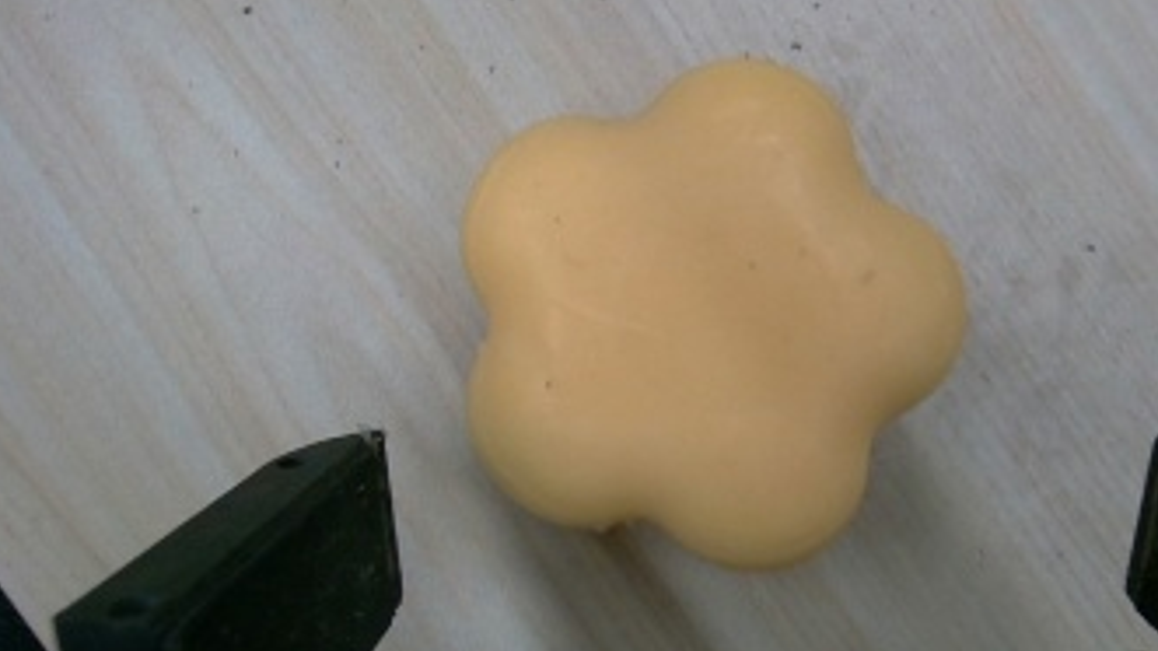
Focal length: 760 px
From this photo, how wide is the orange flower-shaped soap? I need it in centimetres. 5.7 cm
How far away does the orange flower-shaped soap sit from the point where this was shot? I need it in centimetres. 8.9 cm
